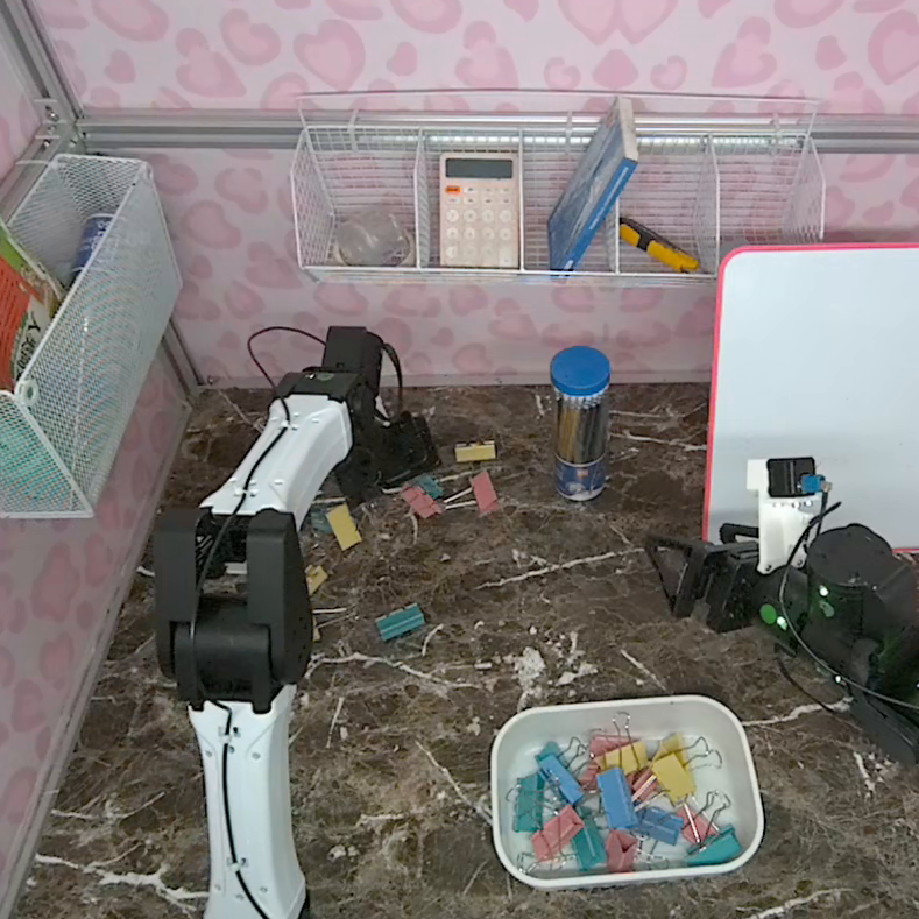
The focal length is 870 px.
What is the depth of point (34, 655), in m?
0.929
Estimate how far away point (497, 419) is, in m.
1.198
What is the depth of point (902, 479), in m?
0.927
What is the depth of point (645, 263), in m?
1.005
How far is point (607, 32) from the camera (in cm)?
91.4
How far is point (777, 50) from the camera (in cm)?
92.6
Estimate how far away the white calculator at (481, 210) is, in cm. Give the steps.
Edges: (481, 149), (481, 270)
Actual size ≈ 13.1 cm
Size in the image = 270 - 149 = 121 px
Depth = focal length · actual size / size in the image = 870 · 13.1 / 121 = 94.2 cm
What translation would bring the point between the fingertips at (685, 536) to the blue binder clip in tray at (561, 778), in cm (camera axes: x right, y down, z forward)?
-11.1, 24.3, 6.6
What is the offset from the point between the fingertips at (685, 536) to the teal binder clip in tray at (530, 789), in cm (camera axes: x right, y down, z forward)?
-14.2, 25.4, 6.8
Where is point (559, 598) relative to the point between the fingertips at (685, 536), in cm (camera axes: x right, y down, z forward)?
-11.4, 9.3, 22.6
